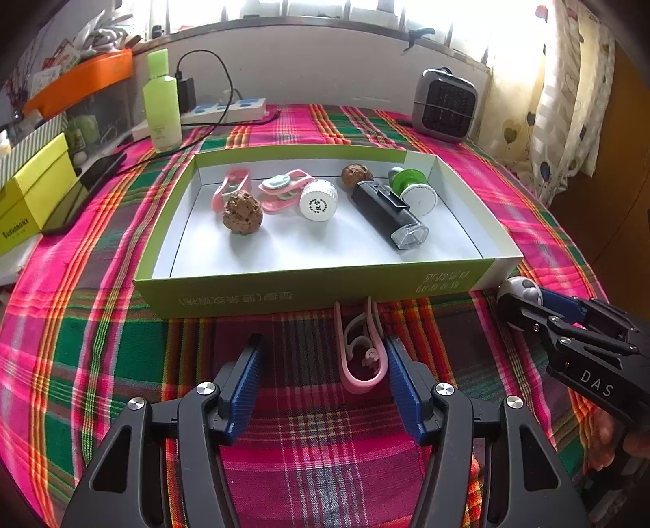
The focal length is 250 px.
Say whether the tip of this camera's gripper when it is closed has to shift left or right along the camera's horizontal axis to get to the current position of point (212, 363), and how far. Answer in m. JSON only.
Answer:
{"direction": "left", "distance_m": 0.058}

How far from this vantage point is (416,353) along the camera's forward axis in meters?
0.129

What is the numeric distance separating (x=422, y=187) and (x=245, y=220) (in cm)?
13.4

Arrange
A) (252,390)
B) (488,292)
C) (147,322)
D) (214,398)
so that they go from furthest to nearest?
(488,292)
(147,322)
(252,390)
(214,398)

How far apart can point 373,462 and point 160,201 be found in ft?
0.859

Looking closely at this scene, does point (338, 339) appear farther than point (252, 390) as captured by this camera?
Yes

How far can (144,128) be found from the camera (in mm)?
304

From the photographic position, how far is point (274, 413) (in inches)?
4.09

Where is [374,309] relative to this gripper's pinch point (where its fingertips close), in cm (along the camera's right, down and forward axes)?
(2.7, -1.7, 0.2)

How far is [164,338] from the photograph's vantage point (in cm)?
11.9

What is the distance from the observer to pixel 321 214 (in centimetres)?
17.9

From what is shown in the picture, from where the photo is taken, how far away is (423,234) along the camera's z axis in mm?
171

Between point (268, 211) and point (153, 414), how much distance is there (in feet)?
0.531

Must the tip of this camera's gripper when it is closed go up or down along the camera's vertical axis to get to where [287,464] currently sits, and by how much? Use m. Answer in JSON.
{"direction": "down", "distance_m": 0.050}

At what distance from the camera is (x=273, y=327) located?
5.18 inches

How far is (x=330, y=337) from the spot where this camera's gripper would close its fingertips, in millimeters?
4

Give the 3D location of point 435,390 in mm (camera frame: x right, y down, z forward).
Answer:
(39, 40, 76)

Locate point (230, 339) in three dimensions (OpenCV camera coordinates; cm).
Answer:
(-5.0, 3.4, 12.5)

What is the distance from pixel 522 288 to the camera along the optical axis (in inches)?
5.46

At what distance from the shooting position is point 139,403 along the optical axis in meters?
0.061

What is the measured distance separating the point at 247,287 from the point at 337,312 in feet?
0.163

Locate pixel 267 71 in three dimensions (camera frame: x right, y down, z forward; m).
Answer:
(-0.132, -0.470, 0.420)

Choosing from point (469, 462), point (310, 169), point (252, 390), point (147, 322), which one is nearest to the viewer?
point (469, 462)

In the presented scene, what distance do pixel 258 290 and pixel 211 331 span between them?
40 millimetres

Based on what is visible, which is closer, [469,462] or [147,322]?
[469,462]

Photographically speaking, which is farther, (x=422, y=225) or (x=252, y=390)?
(x=422, y=225)

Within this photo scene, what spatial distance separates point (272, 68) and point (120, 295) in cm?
56.7
